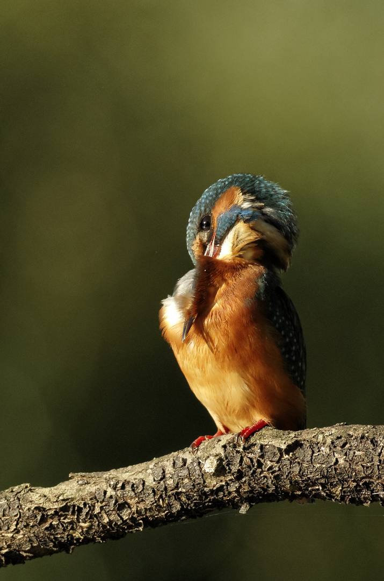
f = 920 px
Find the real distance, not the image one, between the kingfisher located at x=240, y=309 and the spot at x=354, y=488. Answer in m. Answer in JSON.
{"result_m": 0.09}
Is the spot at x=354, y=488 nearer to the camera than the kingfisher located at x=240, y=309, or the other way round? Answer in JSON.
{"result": "spot at x=354, y=488"}
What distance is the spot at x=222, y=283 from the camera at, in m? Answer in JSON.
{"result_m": 0.36}
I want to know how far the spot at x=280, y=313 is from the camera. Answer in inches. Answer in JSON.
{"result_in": 15}
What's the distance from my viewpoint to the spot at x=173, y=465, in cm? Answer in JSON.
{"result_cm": 32}
